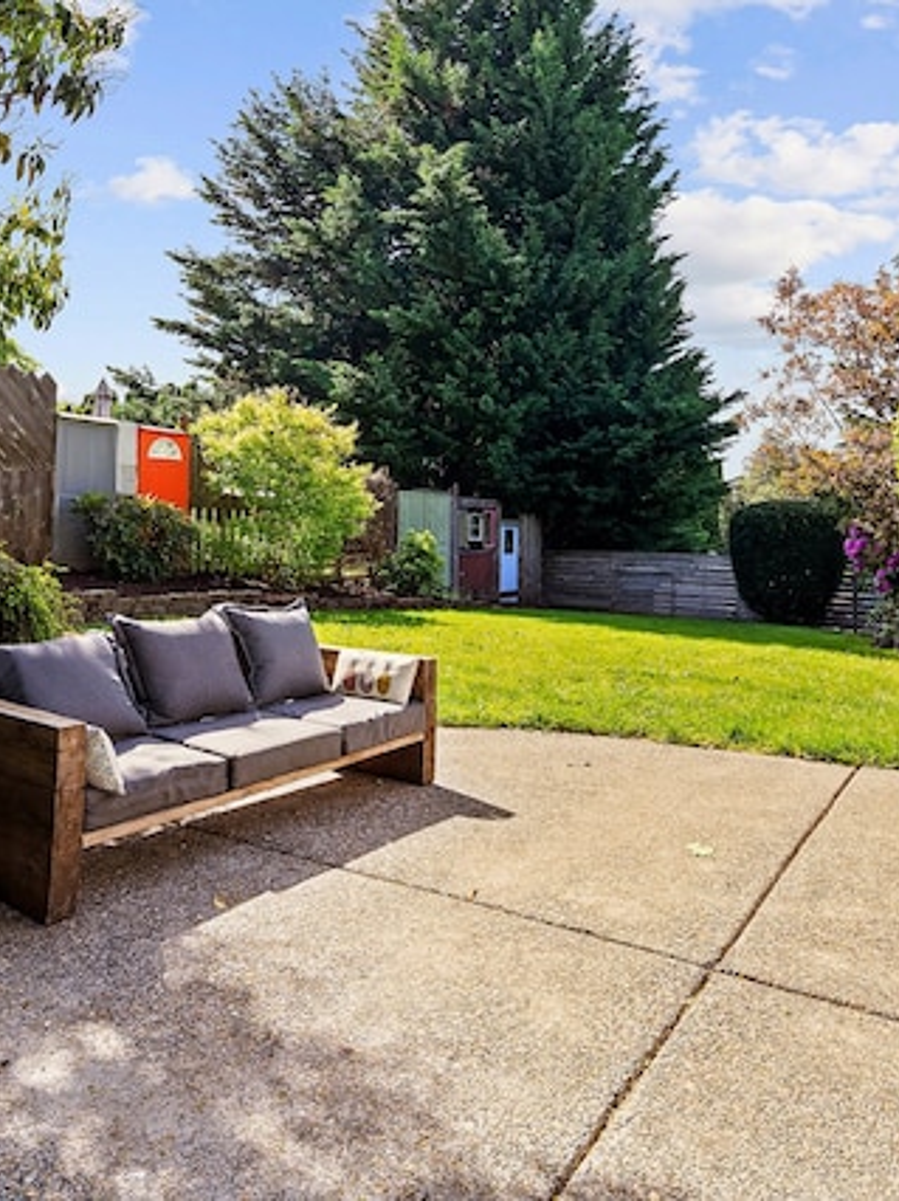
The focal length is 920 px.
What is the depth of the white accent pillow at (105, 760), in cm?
298.6
